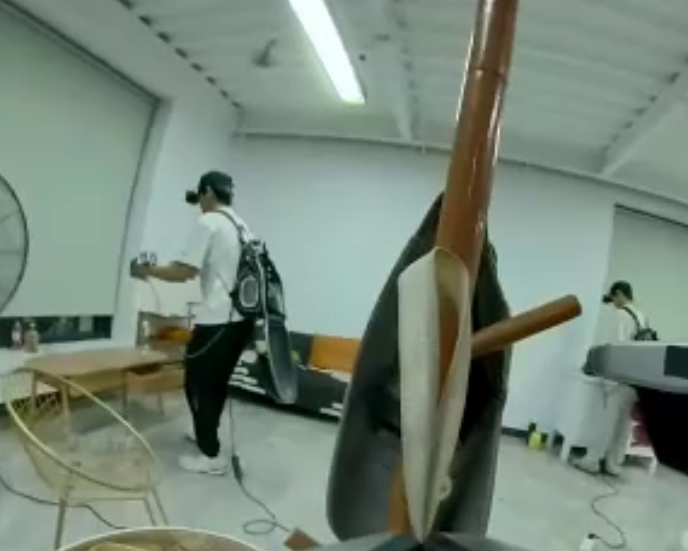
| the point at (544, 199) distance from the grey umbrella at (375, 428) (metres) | 4.3 |
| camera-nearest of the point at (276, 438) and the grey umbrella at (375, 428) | grey umbrella at (375, 428) |
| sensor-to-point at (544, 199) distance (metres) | 3.8 |
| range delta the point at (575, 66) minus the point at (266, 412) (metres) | -1.0 |
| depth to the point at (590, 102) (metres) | 2.8 |
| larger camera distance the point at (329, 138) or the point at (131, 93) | point at (329, 138) |
